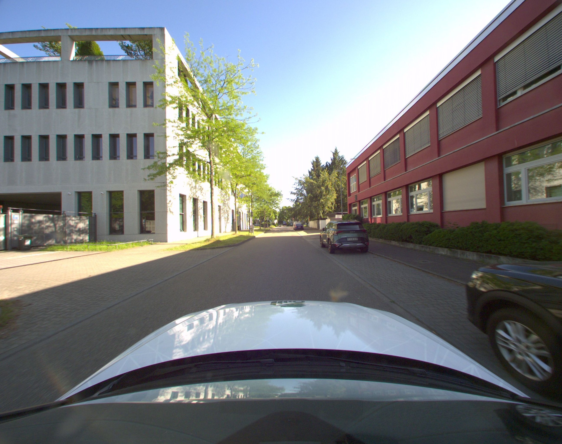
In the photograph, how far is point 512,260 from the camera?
255cm

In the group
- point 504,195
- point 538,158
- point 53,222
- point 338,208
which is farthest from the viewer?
point 338,208

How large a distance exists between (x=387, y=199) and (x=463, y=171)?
7267mm

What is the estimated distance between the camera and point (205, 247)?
1345 cm

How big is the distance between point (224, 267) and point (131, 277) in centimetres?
272

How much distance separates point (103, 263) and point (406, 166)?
1719cm

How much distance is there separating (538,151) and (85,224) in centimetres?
2751

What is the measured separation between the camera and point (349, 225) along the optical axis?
32.8ft

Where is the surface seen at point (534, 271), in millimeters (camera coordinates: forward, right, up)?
(1910, 2265, -451)

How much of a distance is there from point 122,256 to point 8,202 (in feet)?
83.9

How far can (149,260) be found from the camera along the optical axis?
9198 millimetres

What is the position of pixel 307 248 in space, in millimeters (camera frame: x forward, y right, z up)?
(12747, 1365, -1648)

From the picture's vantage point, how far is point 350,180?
25.8 meters

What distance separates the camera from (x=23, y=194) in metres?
18.6

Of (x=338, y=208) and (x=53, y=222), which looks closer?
(x=53, y=222)

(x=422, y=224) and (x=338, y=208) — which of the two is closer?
(x=422, y=224)

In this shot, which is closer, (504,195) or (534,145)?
(534,145)

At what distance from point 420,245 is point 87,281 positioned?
12700mm

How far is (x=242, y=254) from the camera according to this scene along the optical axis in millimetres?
10675

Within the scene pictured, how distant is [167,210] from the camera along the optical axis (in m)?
18.3

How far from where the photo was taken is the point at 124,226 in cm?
1814

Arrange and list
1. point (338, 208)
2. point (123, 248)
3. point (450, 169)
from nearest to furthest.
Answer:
1. point (450, 169)
2. point (123, 248)
3. point (338, 208)

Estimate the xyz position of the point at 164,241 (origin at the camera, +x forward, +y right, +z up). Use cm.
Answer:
(1815, -1042, -176)
